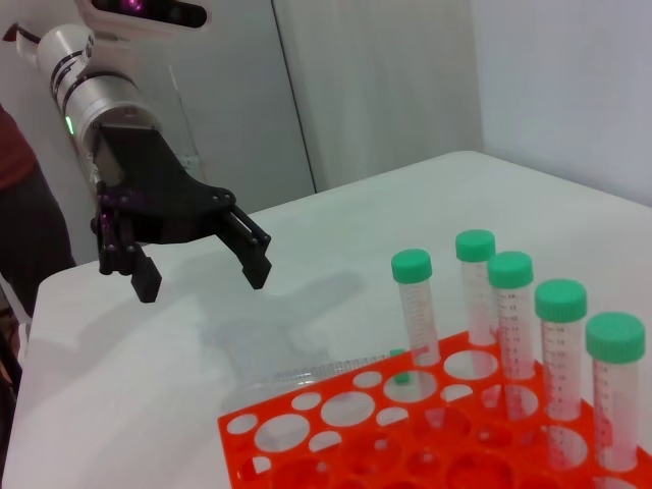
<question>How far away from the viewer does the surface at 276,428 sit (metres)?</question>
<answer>0.374</answer>
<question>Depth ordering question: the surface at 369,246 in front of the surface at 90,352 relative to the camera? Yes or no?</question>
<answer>no</answer>
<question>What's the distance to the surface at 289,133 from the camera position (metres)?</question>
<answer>2.201</answer>
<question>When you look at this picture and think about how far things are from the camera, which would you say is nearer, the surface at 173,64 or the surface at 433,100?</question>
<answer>surface at 433,100</answer>
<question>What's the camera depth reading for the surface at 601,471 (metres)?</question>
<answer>0.258</answer>
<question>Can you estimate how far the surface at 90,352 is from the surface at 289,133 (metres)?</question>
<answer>1.695</answer>
